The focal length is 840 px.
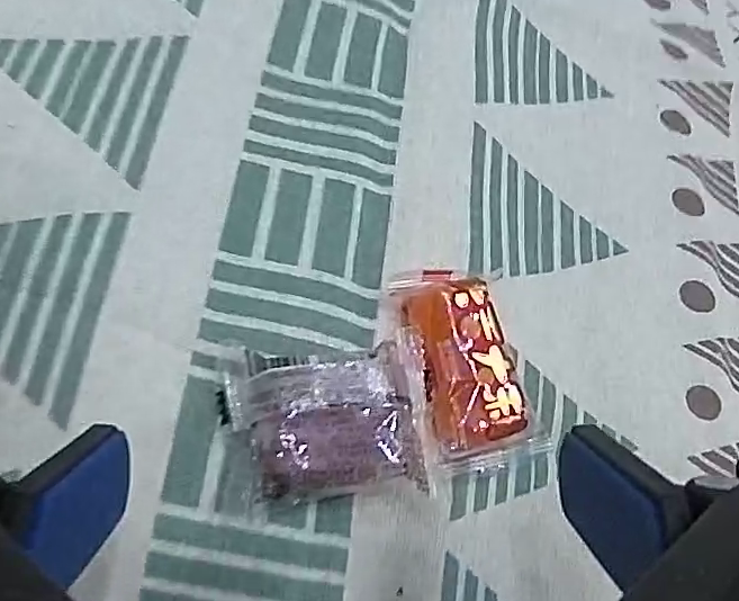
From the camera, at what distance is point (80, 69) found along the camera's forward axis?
10.36 inches

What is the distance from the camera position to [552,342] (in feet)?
0.950

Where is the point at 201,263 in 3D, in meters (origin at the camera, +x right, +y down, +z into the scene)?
(-0.051, -0.011, 0.251)

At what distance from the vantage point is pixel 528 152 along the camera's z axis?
12.85 inches

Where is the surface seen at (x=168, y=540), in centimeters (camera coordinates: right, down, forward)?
(-5.2, 6.4, 21.0)

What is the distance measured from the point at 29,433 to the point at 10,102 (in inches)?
4.30

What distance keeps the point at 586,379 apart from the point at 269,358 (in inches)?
4.70

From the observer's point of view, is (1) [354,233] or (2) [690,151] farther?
(2) [690,151]

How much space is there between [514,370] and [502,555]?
0.063 meters

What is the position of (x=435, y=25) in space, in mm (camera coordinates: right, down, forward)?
(28, -114, 336)

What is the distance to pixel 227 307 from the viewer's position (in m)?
0.249

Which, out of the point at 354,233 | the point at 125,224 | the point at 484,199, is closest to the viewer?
the point at 125,224

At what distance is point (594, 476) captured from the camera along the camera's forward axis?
0.132 meters

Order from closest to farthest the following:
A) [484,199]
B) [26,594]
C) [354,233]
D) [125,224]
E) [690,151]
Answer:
[26,594], [125,224], [354,233], [484,199], [690,151]

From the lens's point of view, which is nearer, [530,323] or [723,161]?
[530,323]

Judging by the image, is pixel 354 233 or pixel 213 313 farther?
pixel 354 233

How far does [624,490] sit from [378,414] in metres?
0.112

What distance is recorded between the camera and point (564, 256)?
1.019ft

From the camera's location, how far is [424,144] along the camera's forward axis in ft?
1.002

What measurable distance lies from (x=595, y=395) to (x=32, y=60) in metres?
0.225

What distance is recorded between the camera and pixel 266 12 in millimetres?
307

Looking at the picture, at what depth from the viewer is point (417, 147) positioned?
0.304m

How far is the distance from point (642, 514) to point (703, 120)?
0.313m
